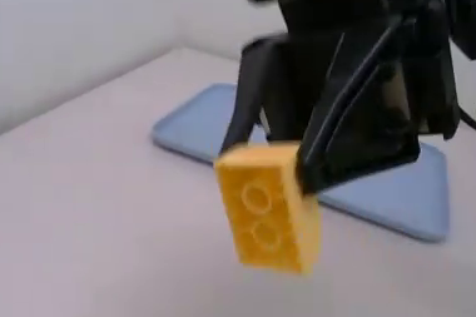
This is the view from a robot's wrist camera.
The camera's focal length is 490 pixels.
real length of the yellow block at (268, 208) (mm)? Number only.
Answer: 50
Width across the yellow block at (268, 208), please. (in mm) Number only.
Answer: 34
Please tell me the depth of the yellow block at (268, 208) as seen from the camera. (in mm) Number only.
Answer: 179
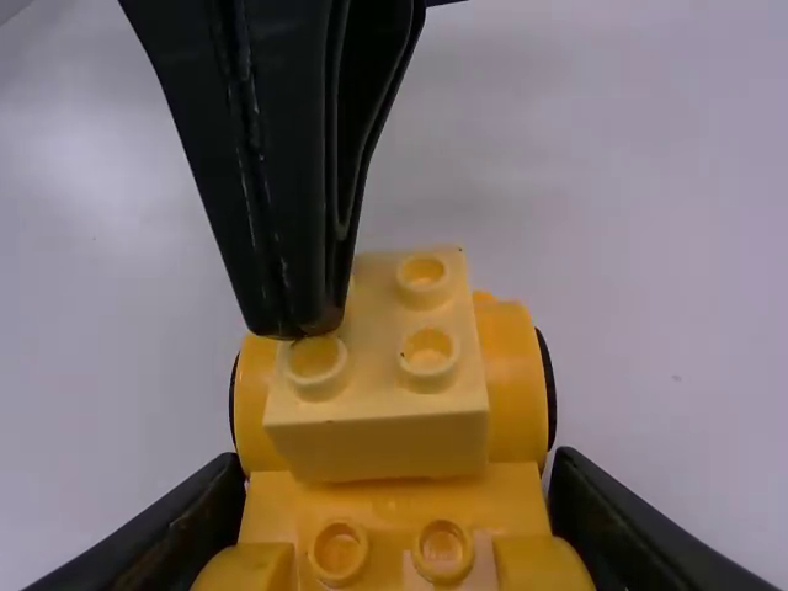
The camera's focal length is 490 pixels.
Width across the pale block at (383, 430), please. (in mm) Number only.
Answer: 33
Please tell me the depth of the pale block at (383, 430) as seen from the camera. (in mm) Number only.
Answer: 72
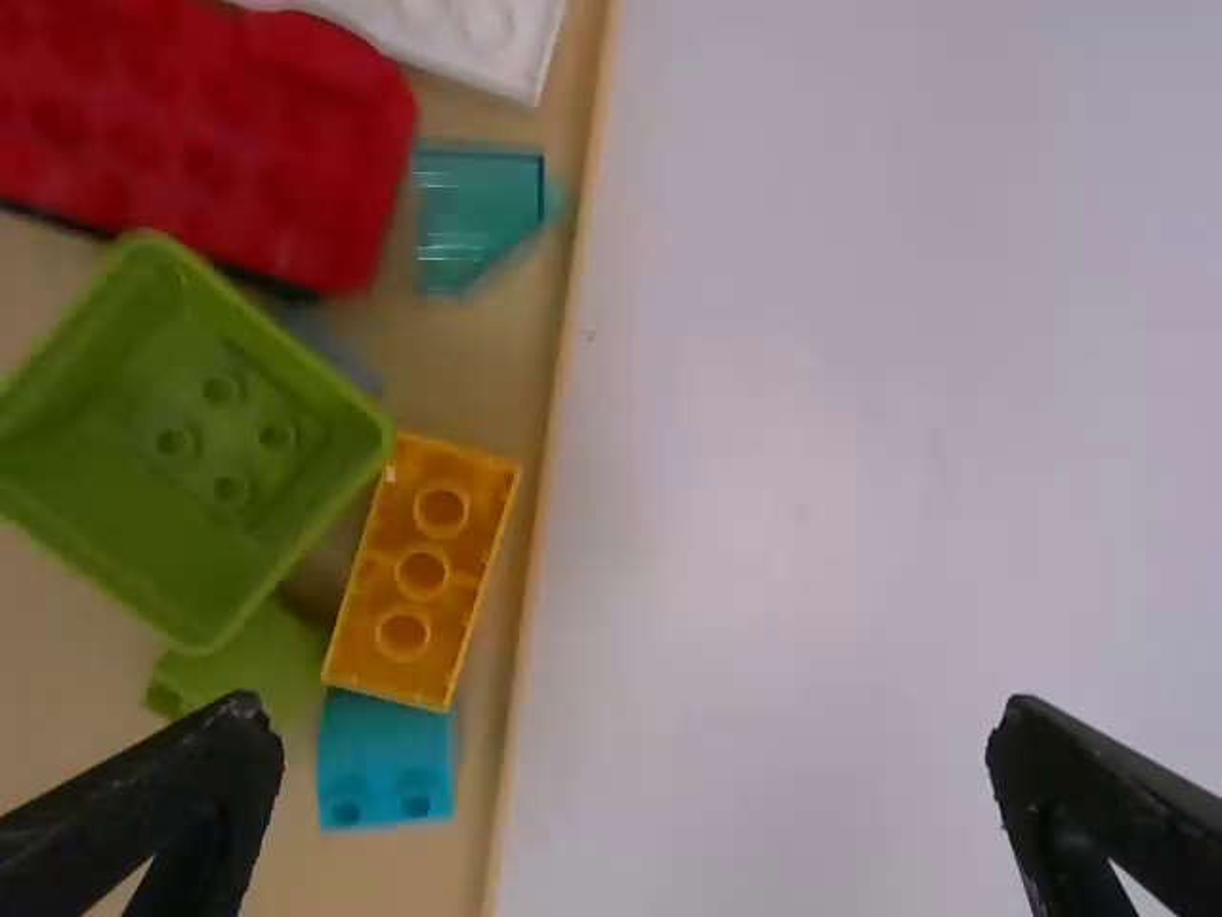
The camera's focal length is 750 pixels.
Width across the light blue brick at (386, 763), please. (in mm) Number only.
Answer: 33
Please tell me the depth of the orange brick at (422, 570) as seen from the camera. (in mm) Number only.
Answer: 183
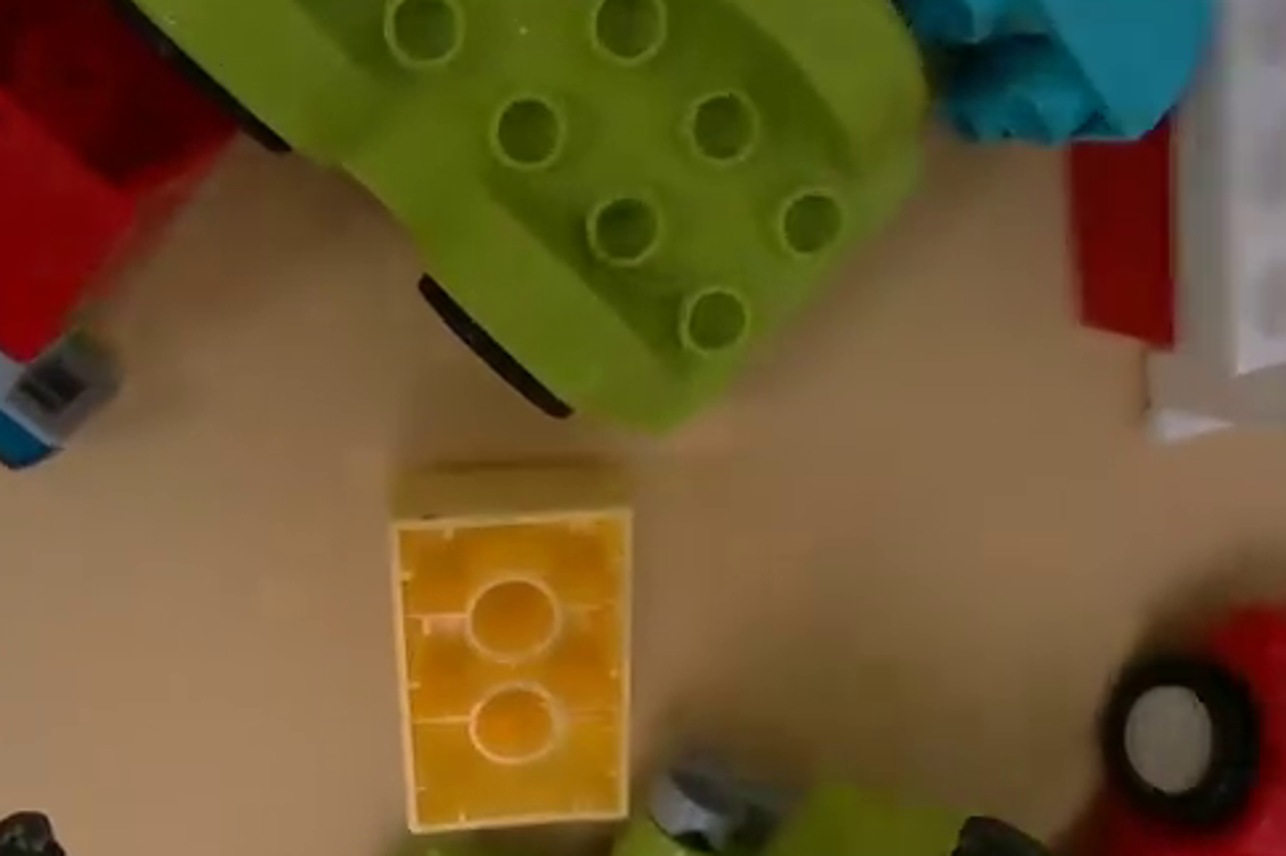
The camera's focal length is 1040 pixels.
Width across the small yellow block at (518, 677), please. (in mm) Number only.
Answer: 32
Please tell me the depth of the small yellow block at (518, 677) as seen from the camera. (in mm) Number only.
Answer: 147
